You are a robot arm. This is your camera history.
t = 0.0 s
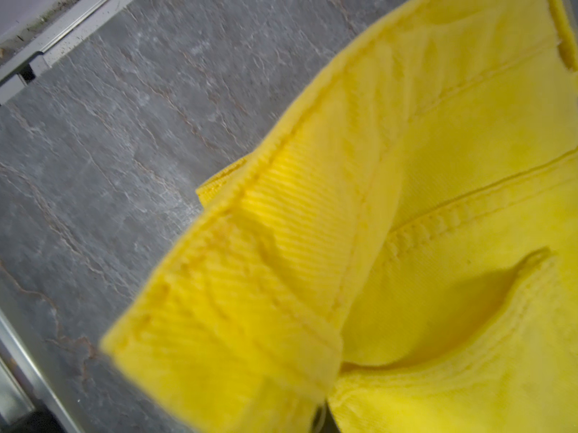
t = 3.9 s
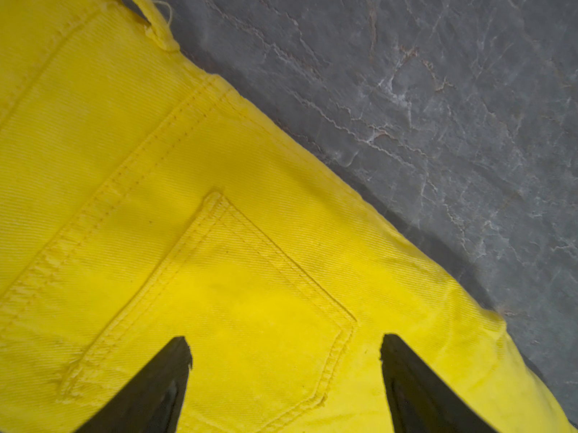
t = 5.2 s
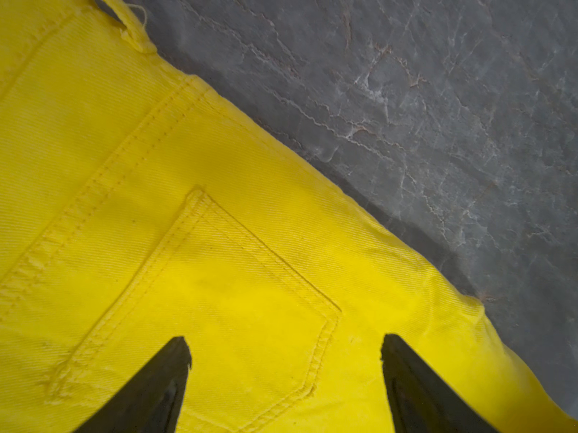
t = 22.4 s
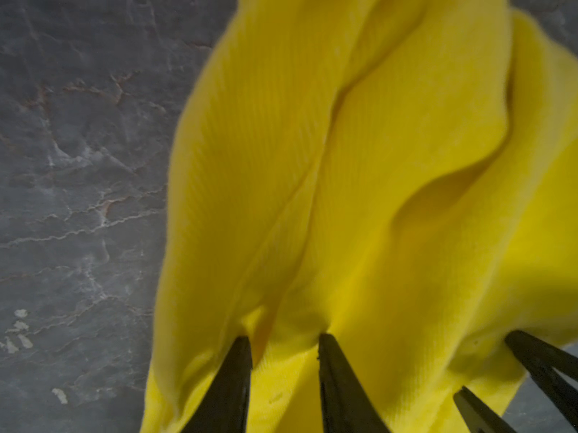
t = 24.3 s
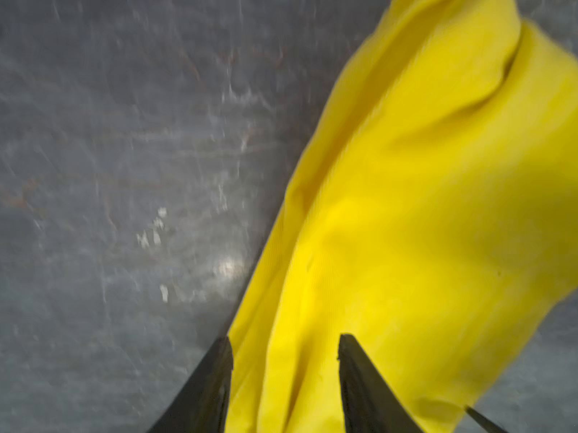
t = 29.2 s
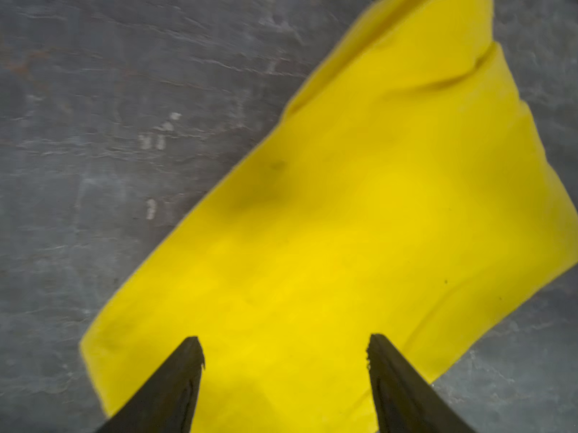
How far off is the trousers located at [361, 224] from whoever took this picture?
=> 179 millimetres
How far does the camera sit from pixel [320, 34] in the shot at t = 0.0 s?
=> 122 millimetres
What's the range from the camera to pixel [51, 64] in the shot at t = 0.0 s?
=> 126 millimetres
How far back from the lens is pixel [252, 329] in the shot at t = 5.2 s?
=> 153 millimetres
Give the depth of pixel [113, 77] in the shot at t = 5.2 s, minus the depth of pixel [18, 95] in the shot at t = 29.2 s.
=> -61 millimetres
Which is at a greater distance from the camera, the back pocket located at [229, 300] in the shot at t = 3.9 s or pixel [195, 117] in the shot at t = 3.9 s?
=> the back pocket located at [229, 300] in the shot at t = 3.9 s
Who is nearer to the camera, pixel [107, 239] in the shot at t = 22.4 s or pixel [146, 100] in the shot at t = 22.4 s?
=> pixel [146, 100] in the shot at t = 22.4 s
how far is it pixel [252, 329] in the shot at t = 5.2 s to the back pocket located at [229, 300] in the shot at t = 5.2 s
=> 25 millimetres
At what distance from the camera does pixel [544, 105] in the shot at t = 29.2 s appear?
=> 219 millimetres
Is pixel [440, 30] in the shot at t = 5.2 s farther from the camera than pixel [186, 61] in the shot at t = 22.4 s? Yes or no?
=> yes
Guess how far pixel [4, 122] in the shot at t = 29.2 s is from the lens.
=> 161 millimetres
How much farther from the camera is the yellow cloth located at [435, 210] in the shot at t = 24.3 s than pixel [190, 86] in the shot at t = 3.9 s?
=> 71 millimetres
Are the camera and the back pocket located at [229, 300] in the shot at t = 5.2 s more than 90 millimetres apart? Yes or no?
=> yes
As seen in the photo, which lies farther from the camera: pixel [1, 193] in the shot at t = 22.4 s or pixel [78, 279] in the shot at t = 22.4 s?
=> pixel [78, 279] in the shot at t = 22.4 s
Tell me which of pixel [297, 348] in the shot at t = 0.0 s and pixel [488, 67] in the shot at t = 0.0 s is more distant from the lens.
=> pixel [488, 67] in the shot at t = 0.0 s
